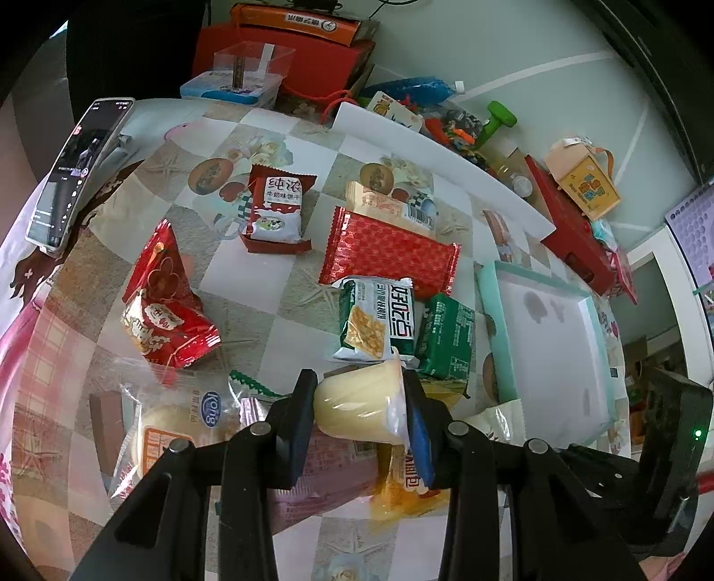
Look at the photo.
farther from camera (pixel 294,149 vs pixel 408,387) - Pixel 294,149
pixel 160,372 / pixel 294,149 distance - 9.8 inches
pixel 160,372 depth (from camera) - 5.3 inches
which farther pixel 357,528 or pixel 553,248 - Pixel 553,248
pixel 390,86 camera distance - 17.2 inches
lens-to-pixel 466,152 distance - 17.9 inches
